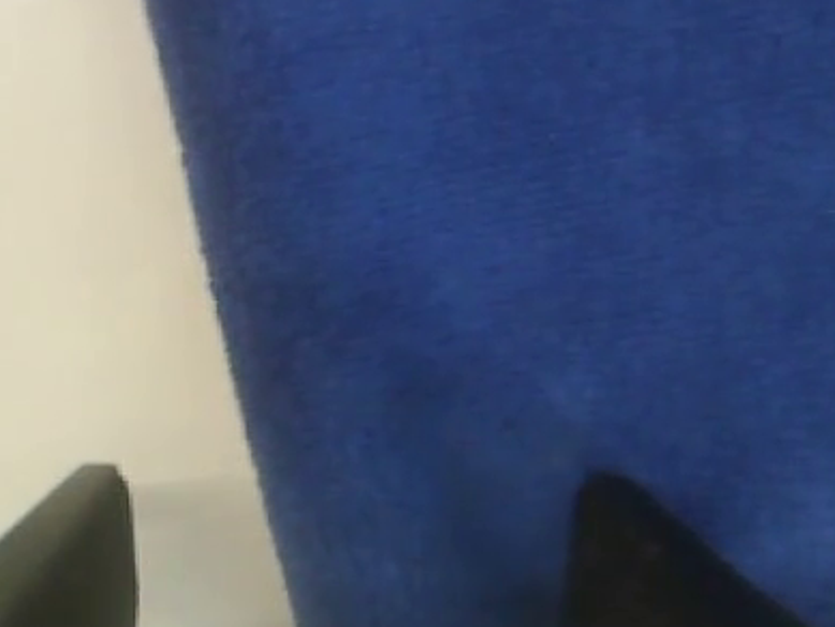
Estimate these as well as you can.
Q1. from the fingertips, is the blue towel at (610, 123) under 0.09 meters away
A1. Yes.

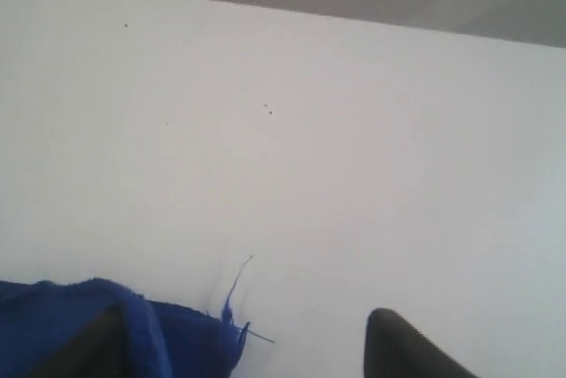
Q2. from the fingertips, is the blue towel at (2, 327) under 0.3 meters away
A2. Yes.

